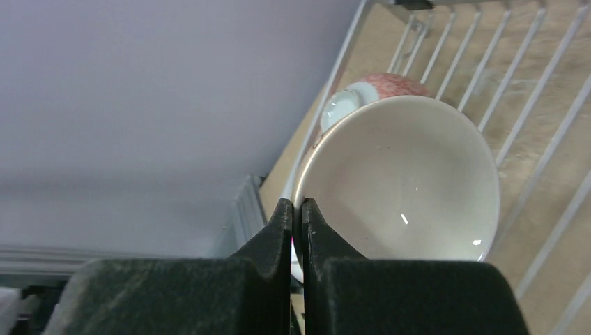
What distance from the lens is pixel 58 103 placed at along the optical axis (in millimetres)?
425

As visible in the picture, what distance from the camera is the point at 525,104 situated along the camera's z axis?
0.779 ft

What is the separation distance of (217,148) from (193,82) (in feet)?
0.425

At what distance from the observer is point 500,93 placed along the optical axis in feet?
0.836

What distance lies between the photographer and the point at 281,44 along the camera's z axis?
1.539ft

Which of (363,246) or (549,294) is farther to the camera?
(549,294)

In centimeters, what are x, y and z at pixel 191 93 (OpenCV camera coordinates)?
(-17.4, -12.4, 47.7)

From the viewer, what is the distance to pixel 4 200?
1.602 feet

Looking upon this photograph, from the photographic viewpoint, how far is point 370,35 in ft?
1.367

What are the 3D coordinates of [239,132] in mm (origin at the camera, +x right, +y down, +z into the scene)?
(-112, -73, 547)

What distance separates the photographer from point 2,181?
1.538 feet

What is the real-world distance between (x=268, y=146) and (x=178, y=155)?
0.165 meters

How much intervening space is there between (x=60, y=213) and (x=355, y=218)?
0.592m

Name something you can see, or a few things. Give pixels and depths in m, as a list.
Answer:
- bowl (411, 181): 0.162 m

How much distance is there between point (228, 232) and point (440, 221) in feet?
1.811

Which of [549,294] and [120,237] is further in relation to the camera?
[120,237]

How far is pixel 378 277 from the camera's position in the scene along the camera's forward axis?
33 millimetres
